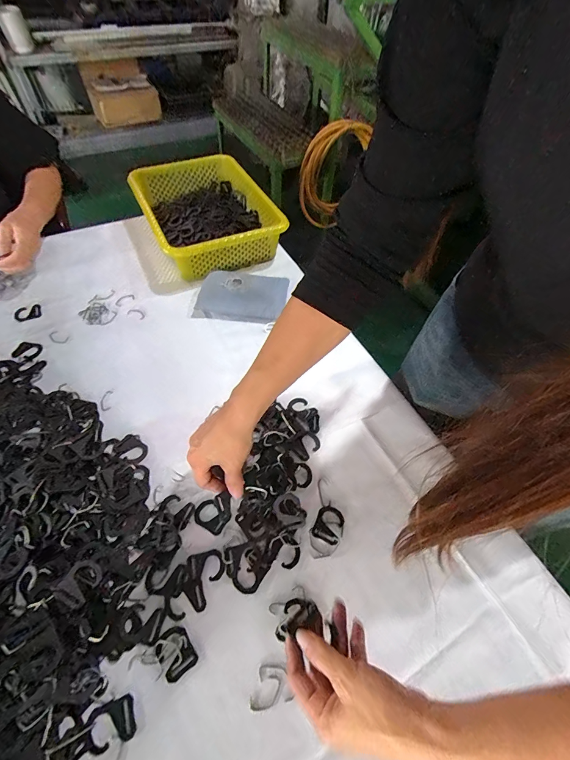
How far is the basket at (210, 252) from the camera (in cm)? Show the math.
Endpoints: (187, 160), (242, 269)
Physical size ~ 27.6 cm
Apparent size = sqrt((242 - 187)**2 + (269 - 160)**2) = 122 px
Focal length ~ 350 px
Depth = focal length * physical size / apparent size = 350 * 27.6 / 122 = 79.2 cm
